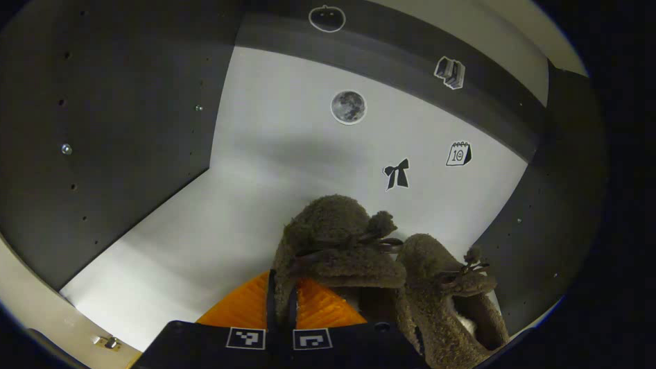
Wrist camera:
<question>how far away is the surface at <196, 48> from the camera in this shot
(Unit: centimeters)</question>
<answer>13.5 centimeters</answer>
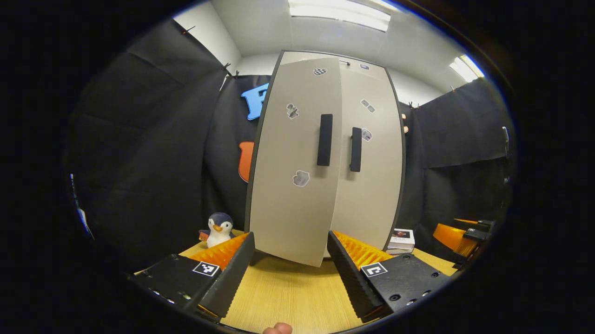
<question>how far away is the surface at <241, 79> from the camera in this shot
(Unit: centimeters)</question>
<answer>101.0 centimeters</answer>
